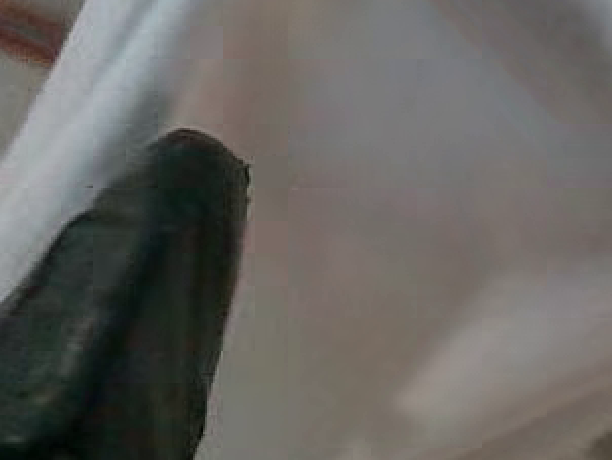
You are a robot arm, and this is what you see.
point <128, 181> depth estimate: 8.5 centimeters.
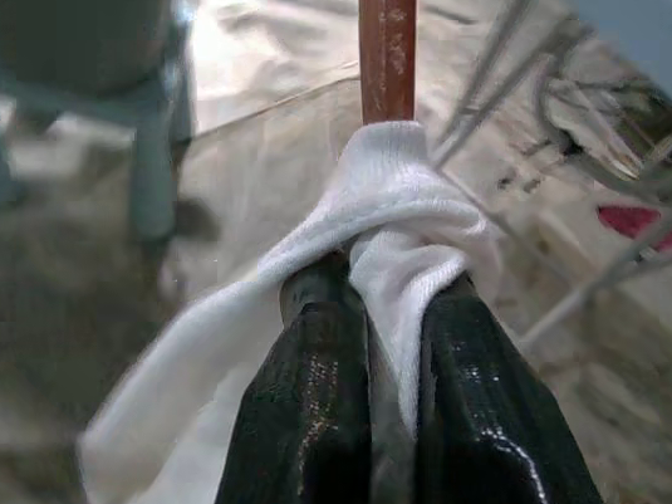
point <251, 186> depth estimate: 102.8 centimeters.
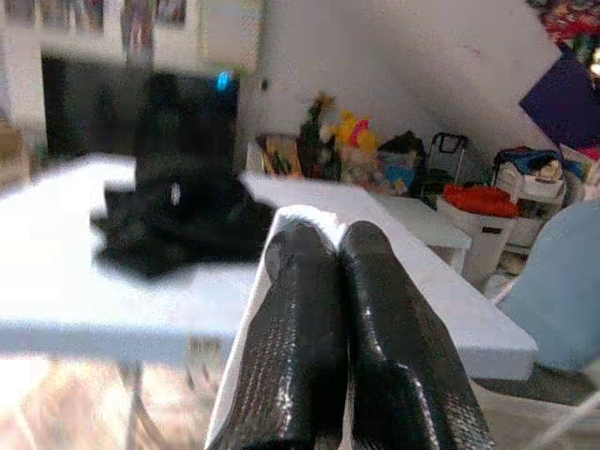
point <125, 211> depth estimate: 51.7 centimeters.
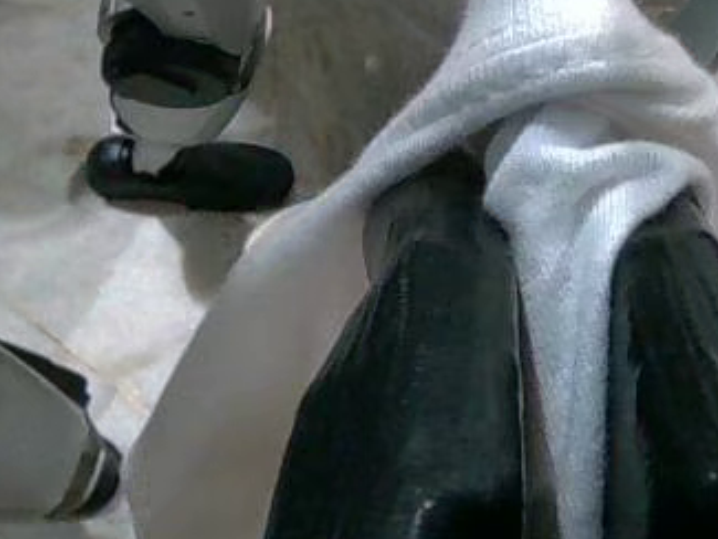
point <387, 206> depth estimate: 8.7 centimeters.
